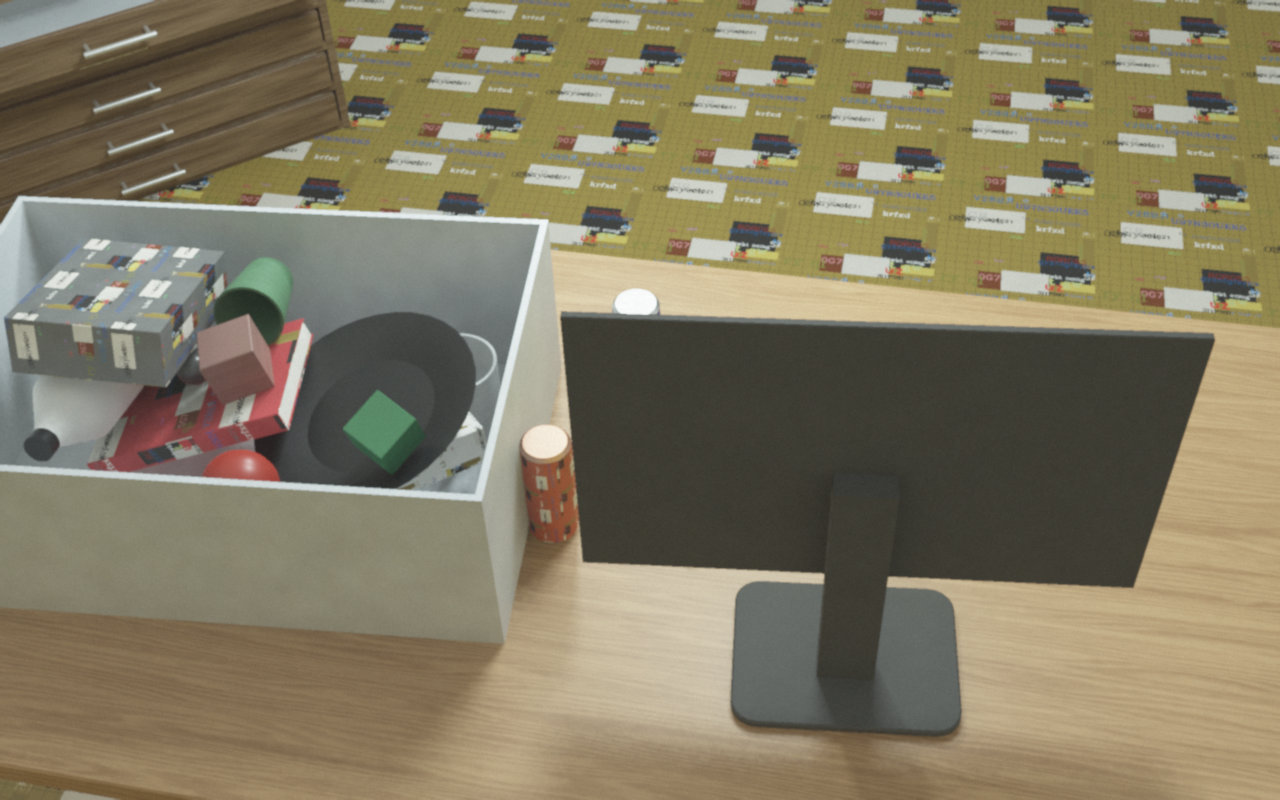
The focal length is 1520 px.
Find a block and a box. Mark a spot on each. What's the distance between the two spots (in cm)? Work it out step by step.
Block: pixel (235, 359), depth ≈ 154.1 cm
Box: pixel (116, 312), depth ≈ 151.8 cm
Gap in the image plane ≈ 12.2 cm
Depth gap = 154.1 − 151.8 = 2.3 cm
Total distance = √(gap in the image plane² + depth gap²) = √(12.2² + 2.3²) = 12.4 cm
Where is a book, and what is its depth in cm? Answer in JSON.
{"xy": [202, 414], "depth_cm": 159.0}
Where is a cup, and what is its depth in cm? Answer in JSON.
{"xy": [260, 309], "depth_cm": 168.6}
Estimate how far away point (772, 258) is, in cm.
287.5
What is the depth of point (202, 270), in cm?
161.3
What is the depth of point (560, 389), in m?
1.777
